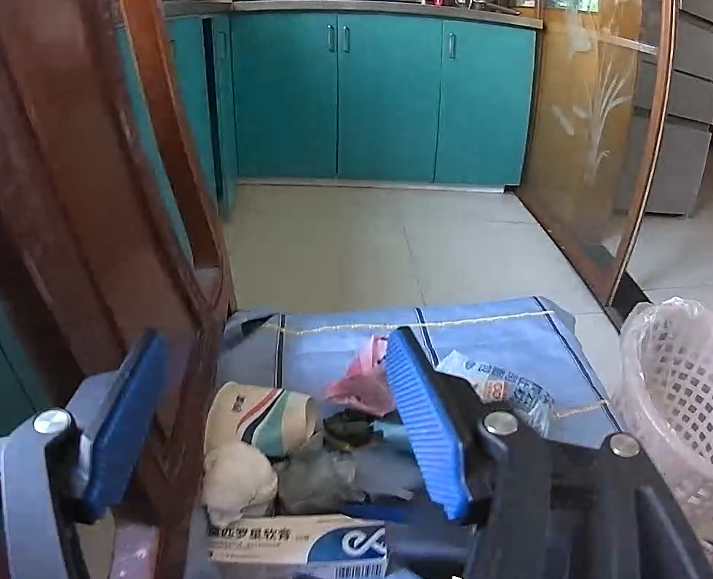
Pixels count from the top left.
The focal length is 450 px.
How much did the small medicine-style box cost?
The photo doesn't show a price, so I can't tell.

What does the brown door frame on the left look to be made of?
Polished wood

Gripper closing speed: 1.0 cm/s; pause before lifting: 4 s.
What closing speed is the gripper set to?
1.0 cm/s

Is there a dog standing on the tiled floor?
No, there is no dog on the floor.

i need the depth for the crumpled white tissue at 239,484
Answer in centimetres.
27.5

